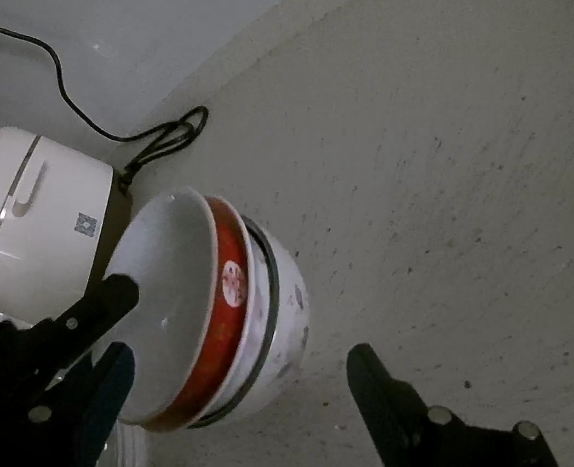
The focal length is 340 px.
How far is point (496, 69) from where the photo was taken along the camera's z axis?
0.493ft

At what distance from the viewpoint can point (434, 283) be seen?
0.14m

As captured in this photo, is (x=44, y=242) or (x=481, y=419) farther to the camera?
(x=44, y=242)

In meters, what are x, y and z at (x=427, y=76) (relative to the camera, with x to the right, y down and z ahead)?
(0.090, -0.098, 0.182)

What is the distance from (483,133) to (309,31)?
0.23 meters

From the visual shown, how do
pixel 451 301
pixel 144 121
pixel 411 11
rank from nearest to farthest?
1. pixel 451 301
2. pixel 411 11
3. pixel 144 121

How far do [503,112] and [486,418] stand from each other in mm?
142

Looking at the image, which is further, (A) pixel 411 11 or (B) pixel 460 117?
(A) pixel 411 11

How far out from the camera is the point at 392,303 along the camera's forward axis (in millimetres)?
146

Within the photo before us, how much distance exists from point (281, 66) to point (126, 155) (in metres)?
0.29

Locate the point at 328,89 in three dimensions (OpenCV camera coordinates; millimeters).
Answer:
(34, -109, 240)

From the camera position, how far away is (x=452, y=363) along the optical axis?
11.7cm

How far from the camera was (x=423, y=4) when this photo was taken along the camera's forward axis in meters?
0.21

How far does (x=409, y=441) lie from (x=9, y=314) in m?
0.37

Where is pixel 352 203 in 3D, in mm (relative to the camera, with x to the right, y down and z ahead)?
(37, -17, 184)

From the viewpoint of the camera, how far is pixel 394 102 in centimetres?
19.2

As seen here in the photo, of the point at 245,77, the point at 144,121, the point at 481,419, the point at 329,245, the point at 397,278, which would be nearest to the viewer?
the point at 481,419

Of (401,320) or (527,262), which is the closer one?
(527,262)

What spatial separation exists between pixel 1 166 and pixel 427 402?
419mm

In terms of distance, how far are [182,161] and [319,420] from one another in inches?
12.01

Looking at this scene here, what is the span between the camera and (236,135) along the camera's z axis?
0.30 m

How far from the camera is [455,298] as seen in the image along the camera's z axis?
12.8 centimetres

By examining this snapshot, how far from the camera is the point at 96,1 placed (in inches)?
10.25
